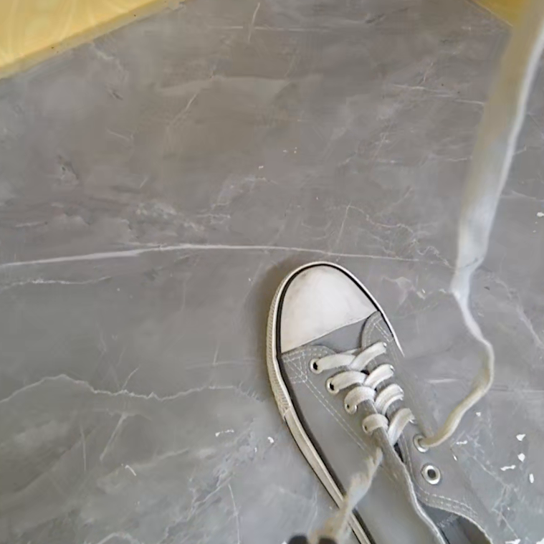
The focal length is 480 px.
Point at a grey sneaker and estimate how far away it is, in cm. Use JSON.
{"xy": [350, 405], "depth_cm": 29.2}
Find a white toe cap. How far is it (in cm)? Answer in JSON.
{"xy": [326, 300], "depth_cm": 32.2}
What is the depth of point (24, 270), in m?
0.360
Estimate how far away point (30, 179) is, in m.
0.399
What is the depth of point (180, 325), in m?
0.351
